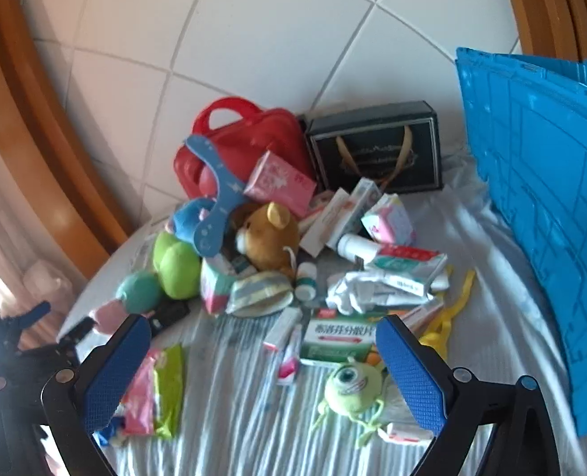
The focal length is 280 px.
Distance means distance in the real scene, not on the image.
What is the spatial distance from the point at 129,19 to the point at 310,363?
938 mm

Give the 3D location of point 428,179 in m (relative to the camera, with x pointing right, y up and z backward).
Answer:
(0.289, 0.122, -0.527)

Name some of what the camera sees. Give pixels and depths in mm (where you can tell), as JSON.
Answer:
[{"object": "blue crate", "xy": [546, 217]}, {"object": "green one-eyed toy", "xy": [351, 387], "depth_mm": 256}, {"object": "striped cloth", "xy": [251, 444], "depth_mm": 267}]

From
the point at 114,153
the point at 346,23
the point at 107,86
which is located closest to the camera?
the point at 346,23

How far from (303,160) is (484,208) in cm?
38.0

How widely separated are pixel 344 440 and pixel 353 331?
0.471ft

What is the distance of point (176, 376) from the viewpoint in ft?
1.177

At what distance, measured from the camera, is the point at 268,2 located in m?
0.497

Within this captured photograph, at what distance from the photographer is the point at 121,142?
755mm

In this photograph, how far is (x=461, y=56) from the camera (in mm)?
320

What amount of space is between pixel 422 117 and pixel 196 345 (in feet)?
1.901

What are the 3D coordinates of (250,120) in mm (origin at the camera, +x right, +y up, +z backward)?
(-81, 234, -507)

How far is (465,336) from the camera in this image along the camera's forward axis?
0.293m

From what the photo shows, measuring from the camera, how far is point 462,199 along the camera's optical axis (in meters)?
0.482

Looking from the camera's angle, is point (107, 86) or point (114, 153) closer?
point (107, 86)

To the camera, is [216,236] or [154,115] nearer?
[216,236]

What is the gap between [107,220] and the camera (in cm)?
83.7

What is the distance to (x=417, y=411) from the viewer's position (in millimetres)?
74
